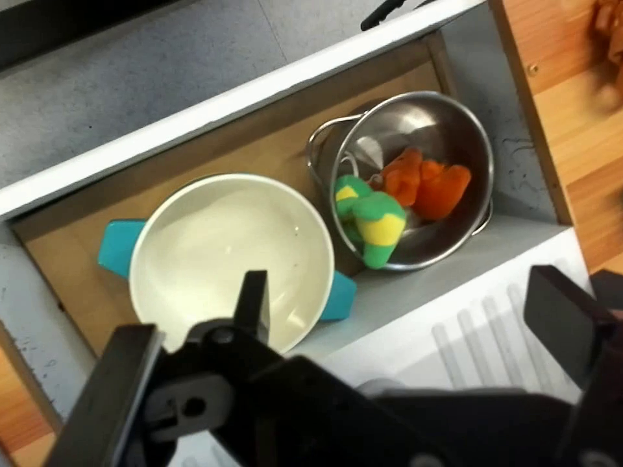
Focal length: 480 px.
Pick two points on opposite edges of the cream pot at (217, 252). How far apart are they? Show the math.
Real size ≈ 12.3 cm
Edges: (130, 261), (334, 263)
Apparent size = √((334 - 130)² + (263 - 261)²) = 204 px
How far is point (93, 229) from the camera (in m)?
0.325
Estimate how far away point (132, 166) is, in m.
0.323
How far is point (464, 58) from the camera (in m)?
0.330
